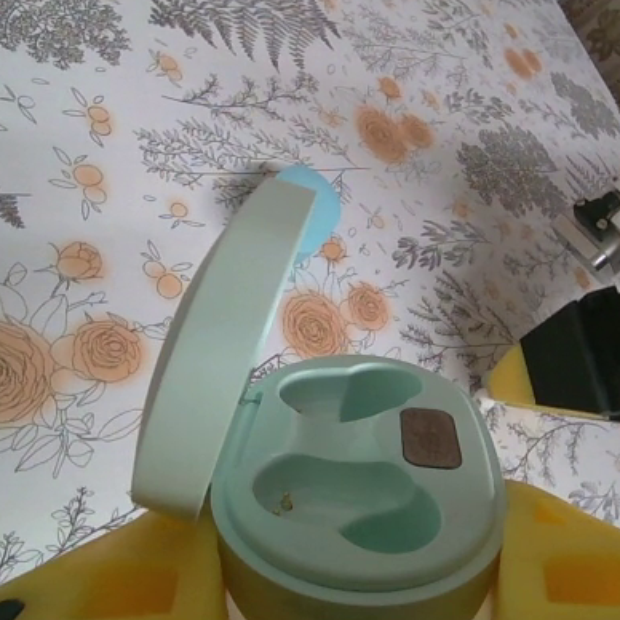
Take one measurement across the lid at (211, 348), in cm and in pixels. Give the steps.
Physical span ≈ 4.5 cm
Endpoints: (150, 508), (277, 179)
Apparent span = √((277 - 150)² + (508 - 179)²) = 353 px
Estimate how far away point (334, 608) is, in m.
0.066
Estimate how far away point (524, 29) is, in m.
0.692
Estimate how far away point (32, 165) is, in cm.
26.2
